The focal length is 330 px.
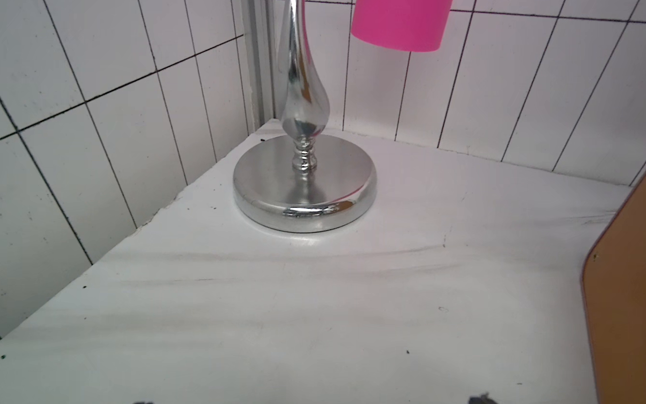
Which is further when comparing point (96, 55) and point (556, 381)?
point (96, 55)

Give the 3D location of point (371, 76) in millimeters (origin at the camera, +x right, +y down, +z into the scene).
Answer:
(58, -144, 423)

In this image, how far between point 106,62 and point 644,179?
16.52 inches

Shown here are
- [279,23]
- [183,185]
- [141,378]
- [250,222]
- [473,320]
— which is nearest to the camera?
[141,378]

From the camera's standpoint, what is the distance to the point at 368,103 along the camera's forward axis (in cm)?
44.0

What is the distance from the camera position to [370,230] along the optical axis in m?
0.291

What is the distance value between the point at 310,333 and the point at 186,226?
15.5cm

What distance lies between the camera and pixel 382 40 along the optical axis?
28.0 cm

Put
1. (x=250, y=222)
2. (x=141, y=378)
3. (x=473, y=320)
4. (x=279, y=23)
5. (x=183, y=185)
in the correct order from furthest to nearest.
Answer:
(x=279, y=23), (x=183, y=185), (x=250, y=222), (x=473, y=320), (x=141, y=378)

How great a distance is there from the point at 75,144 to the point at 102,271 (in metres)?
0.107

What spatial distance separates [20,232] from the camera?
0.783 ft

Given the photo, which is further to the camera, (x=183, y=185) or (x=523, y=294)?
(x=183, y=185)

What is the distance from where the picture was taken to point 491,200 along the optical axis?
329mm

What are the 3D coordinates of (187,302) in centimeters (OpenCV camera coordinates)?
(-9.8, 6.8, 22.4)

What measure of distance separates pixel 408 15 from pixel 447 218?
0.160m

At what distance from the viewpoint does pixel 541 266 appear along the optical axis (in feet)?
0.861

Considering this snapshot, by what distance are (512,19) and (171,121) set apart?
14.40 inches

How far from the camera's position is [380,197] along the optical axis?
329 millimetres

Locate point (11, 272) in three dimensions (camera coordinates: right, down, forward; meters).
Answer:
(-0.246, 0.052, 0.236)

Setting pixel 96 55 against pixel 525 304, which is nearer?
pixel 525 304

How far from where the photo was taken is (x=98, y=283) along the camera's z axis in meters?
0.236

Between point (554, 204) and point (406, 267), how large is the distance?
0.174 metres

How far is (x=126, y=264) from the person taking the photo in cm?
25.3
